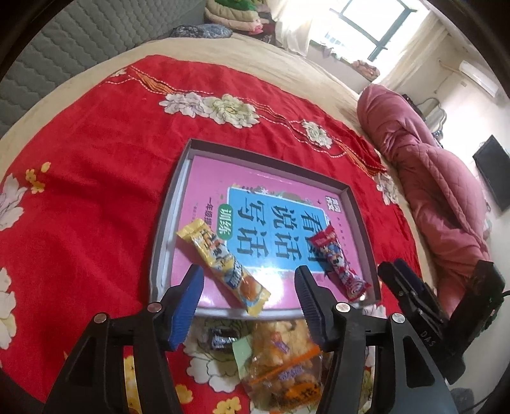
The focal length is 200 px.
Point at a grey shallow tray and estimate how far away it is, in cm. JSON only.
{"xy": [166, 223], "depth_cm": 19.6}
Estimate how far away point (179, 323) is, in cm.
7.5
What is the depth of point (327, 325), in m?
0.069
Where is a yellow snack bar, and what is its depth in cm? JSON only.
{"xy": [222, 260], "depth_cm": 19.0}
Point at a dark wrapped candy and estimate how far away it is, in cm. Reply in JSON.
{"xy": [220, 339], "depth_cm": 15.4}
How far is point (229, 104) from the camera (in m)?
0.380
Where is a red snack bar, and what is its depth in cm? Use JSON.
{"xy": [337, 264], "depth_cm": 24.5}
